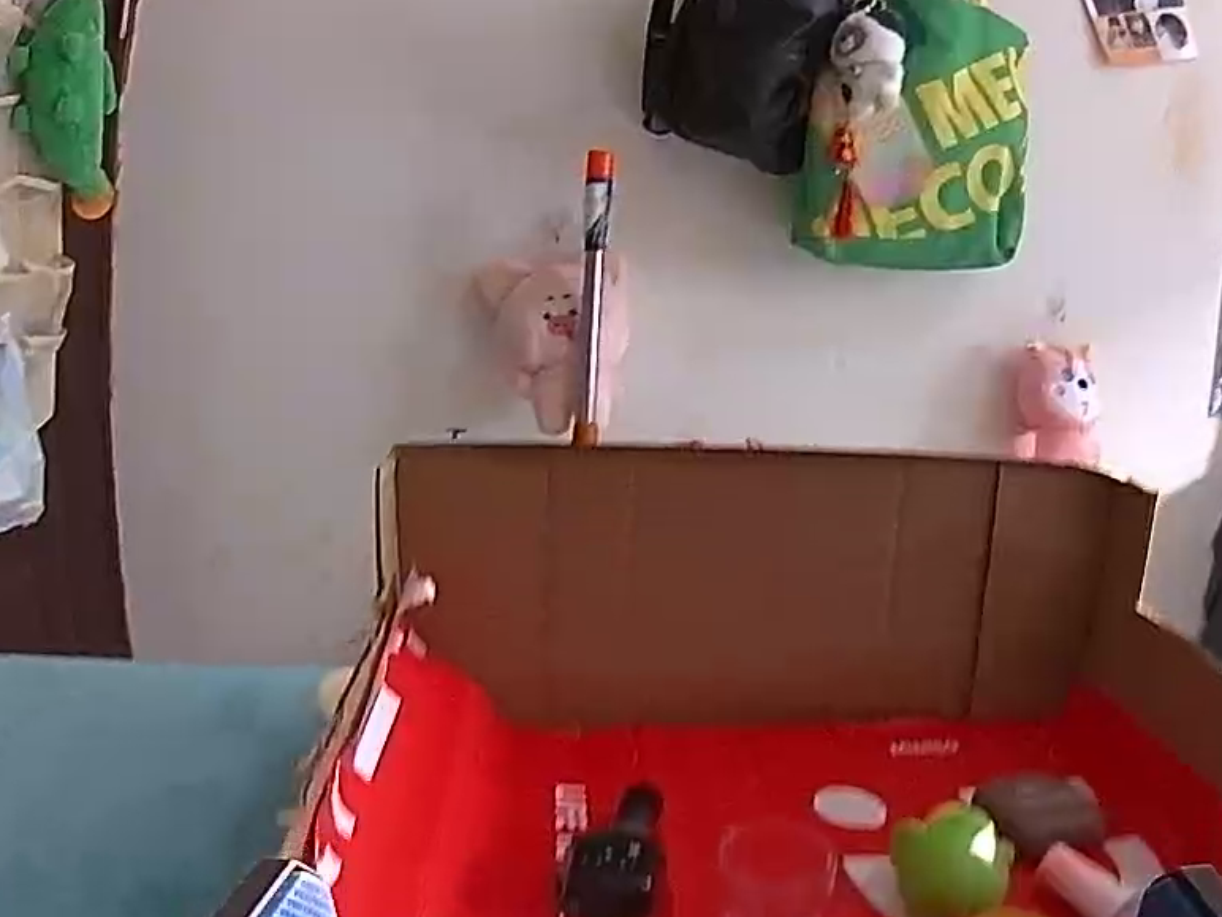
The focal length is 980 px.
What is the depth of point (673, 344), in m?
1.33
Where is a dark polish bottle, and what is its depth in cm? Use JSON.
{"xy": [613, 867], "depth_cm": 32.3}
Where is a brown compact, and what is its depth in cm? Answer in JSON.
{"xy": [1037, 806], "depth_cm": 38.1}
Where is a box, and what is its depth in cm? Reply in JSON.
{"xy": [738, 570], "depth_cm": 45.2}
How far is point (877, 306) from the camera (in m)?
1.37
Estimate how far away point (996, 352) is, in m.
1.42
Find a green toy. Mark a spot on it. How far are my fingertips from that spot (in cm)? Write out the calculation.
Where the fingertips would meet: at (726, 848), depth ≈ 13.1 cm
Green toy: at (947, 862), depth ≈ 32.2 cm
Ahead = object depth − fingertip depth = 32.2 − 13.1 = 19.1 cm
Right of the fingertips ≈ 7.6 cm
Down from the fingertips ≈ 5.8 cm
Distance = √(ahead² + right² + down²) = √(19.1² + 7.6² + 5.8²) = 21.4 cm
